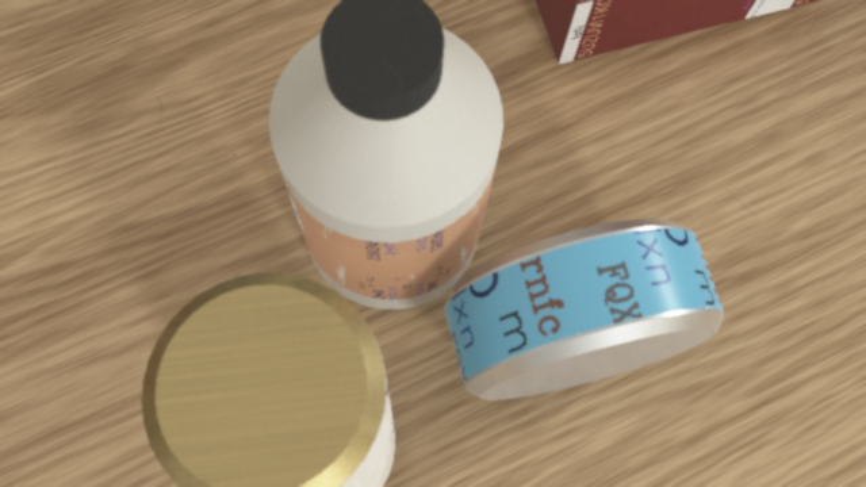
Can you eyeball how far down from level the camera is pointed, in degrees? approximately 72°
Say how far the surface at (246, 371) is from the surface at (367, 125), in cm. approximately 7 cm
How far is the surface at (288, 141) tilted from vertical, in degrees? approximately 37°
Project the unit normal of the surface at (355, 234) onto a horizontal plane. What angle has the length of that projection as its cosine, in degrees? approximately 0°
